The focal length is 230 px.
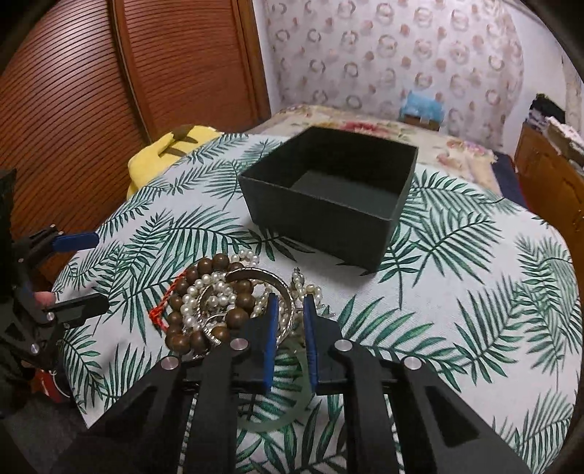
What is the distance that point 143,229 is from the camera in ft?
0.821

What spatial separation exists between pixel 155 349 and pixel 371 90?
7.084ft

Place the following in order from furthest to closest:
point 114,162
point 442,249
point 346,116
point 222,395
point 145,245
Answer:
point 346,116, point 114,162, point 145,245, point 442,249, point 222,395

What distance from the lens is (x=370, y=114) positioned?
1698 mm

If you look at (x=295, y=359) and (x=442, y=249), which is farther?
(x=442, y=249)

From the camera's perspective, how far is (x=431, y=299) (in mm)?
144

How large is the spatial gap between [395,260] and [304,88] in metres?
2.227

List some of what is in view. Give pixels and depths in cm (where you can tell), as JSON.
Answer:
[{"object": "bed", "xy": [365, 127], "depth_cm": 104.9}, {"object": "wooden sliding door", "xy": [91, 91]}, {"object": "silver bangle", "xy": [290, 308]}]

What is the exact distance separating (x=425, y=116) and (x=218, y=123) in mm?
1553

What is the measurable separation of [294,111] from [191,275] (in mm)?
1357

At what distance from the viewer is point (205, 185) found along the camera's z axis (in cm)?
29.2

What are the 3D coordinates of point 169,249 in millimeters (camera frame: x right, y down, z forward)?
(-130, 4, 217)

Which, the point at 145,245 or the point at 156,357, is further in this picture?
the point at 145,245

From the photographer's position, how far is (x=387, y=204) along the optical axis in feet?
0.706

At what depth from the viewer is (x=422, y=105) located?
135.0 cm

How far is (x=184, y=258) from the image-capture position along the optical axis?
0.205 metres

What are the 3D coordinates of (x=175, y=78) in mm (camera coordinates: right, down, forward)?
(-498, -724, 669)

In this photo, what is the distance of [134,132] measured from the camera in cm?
65.8
